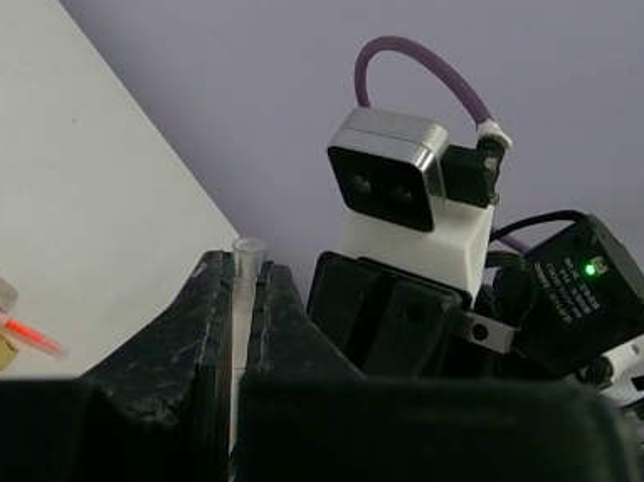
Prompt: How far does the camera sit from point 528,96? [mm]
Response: around 689 millimetres

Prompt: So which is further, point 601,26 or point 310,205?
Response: point 310,205

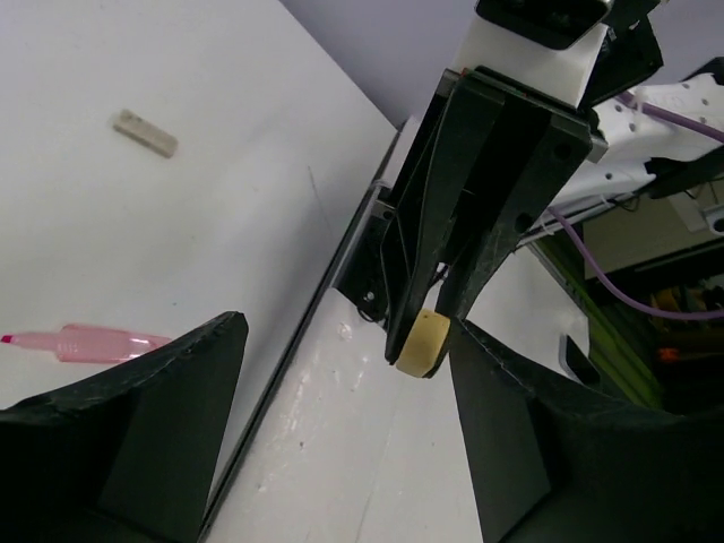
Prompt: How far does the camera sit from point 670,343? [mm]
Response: around 4085 millimetres

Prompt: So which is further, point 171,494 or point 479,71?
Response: point 479,71

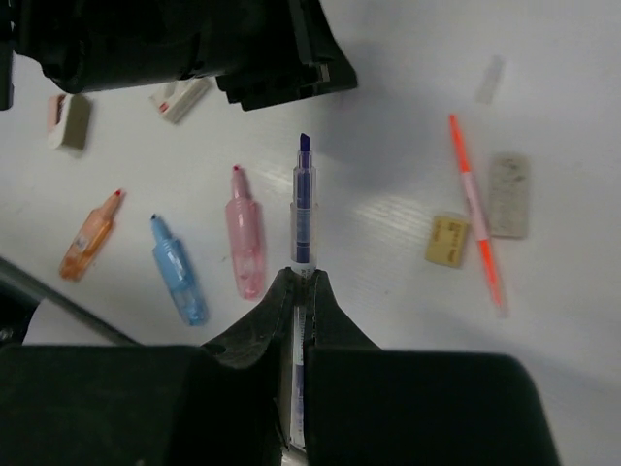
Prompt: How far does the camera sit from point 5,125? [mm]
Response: around 468 millimetres

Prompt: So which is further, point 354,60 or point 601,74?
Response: point 354,60

